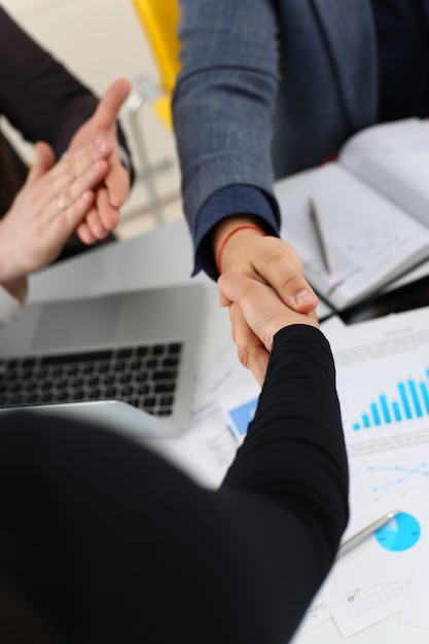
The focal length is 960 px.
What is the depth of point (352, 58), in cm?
136.7
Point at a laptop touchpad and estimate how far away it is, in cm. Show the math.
Position in the image: (77, 323)
Opposite edges: (35, 334), (119, 313)
Size in the image = sqrt((119 - 35)^2 + (334 - 313)^2) = 87 px
True size ≈ 10.9 cm
Depth = focal length * true size / size in the image = 960 * 10.9 / 87 = 120.3 cm
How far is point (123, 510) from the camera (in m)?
0.60
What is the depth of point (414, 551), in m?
0.89
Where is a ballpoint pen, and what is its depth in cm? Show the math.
Position in the image: (319, 235)
Opposite edges: (310, 198), (330, 274)
Size in the image = sqrt((330 - 310)^2 + (274 - 198)^2) = 79 px
True size ≈ 9.6 cm
Depth = focal length * true size / size in the image = 960 * 9.6 / 79 = 116.7 cm
